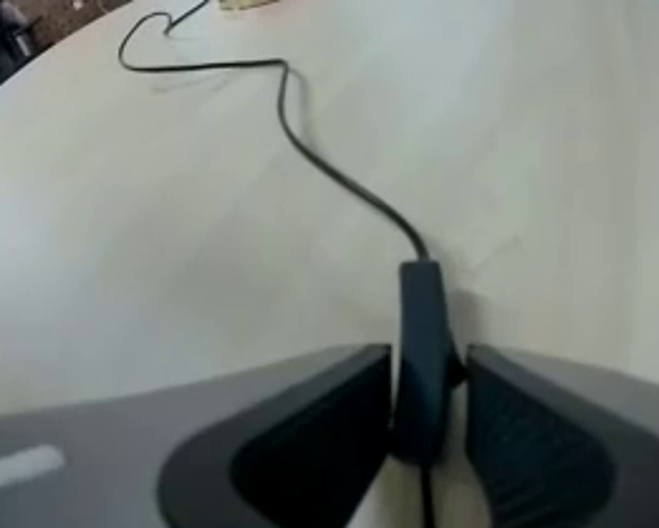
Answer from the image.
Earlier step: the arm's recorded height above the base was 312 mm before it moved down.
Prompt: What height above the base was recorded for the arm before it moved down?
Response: The arm's recorded height above the base was 312 mm.

Prompt: Depth reading at the black inline switch located at [417, 339]? Reply in plain English.
Response: About 11.7 cm.

Prompt: What's the z-distance of the spot at [501, 286] from the camera? Reply in plain English.
Response: The camera is 13.0 cm from the spot at [501, 286].

Prompt: Tell me how far into the scene the spot at [554, 337] sits, measured from the camera. Reply in plain English.
Response: That's 11.3 cm.

Prompt: how about the spot at [645, 264], is it farther than 5 cm from the camera
Write 1 for yes and 0 for no.
Response: 1

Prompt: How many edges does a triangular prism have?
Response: Nine edges

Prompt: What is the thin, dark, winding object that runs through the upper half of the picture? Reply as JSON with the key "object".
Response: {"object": "cable"}

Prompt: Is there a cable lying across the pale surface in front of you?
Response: Yes, there is.

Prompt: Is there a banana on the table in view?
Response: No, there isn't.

